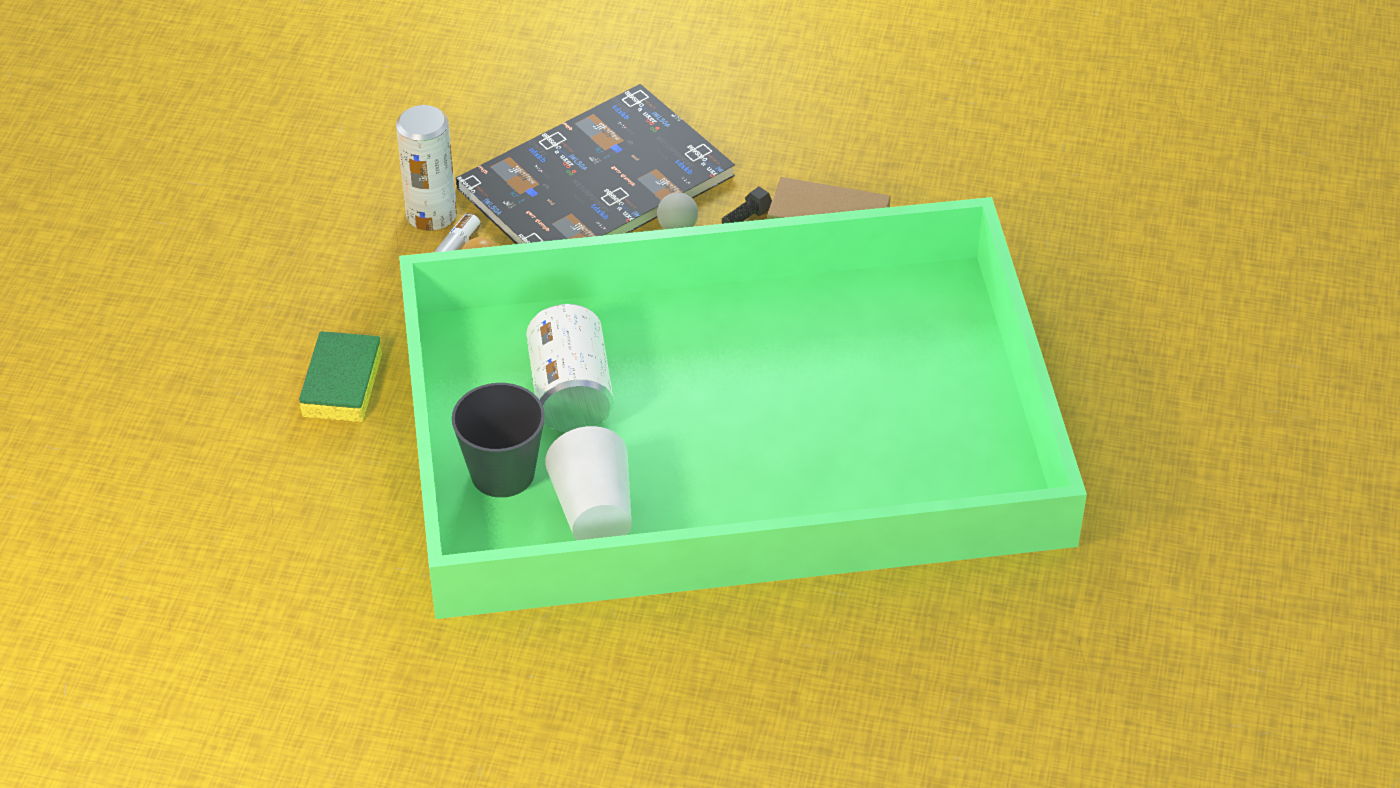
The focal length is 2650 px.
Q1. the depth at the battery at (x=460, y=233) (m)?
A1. 2.72

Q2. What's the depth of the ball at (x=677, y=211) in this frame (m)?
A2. 2.72

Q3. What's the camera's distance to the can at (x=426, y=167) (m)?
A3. 2.68

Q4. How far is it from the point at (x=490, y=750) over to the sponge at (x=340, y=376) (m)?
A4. 0.46

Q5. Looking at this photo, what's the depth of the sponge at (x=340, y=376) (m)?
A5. 2.58

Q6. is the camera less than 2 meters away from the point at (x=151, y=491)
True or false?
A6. false

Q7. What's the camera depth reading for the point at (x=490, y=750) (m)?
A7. 2.31

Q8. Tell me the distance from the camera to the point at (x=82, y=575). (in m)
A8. 2.44

